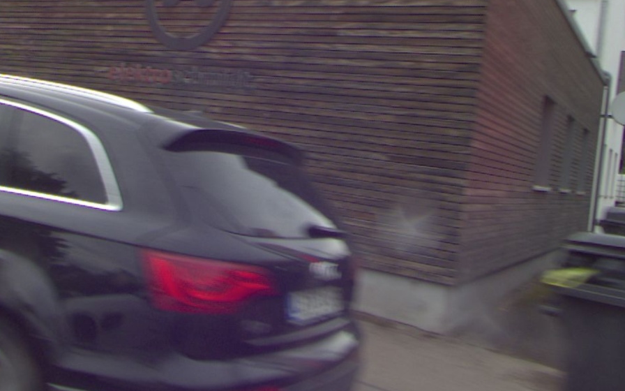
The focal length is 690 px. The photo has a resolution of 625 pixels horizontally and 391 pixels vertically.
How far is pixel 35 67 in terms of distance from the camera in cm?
878

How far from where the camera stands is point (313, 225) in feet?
10.4

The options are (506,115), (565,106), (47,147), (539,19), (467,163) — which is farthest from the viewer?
(565,106)

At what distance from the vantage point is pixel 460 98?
6256mm

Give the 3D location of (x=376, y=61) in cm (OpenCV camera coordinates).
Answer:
(61, -126, 672)

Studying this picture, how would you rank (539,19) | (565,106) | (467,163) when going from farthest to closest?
(565,106), (539,19), (467,163)

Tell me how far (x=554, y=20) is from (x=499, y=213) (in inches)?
123

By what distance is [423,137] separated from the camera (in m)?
6.45

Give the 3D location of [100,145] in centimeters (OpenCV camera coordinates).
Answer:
(-88, -20, 277)

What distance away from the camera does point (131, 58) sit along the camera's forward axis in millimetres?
8031

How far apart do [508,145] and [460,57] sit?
162cm

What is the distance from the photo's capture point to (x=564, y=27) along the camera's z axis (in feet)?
32.7

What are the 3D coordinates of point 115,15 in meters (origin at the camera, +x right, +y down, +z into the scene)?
(-2.41, -2.12, 8.12)

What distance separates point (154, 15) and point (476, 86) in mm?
3851

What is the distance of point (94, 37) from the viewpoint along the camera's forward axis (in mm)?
8320

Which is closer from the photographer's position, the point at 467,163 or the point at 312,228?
the point at 312,228

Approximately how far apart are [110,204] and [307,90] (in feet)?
14.9

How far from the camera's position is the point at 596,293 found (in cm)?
275

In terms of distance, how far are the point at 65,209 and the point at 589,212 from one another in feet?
48.2

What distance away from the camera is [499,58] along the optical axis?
6.71 meters

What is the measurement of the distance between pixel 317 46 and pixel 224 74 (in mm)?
1140

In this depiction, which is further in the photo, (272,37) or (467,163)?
(272,37)
